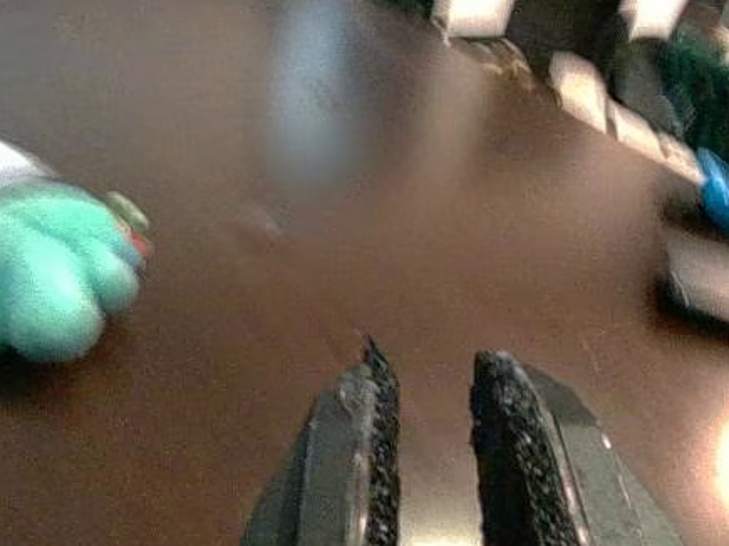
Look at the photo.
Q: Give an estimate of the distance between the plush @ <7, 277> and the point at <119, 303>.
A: 0.041 metres
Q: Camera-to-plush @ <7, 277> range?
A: 0.251 metres
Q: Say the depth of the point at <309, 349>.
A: 0.301 metres
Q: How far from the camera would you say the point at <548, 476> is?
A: 0.078 metres
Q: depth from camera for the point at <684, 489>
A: 0.270 metres
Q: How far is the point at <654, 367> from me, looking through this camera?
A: 0.340 metres
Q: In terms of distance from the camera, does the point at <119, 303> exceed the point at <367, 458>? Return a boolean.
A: True
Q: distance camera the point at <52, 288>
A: 0.249 metres
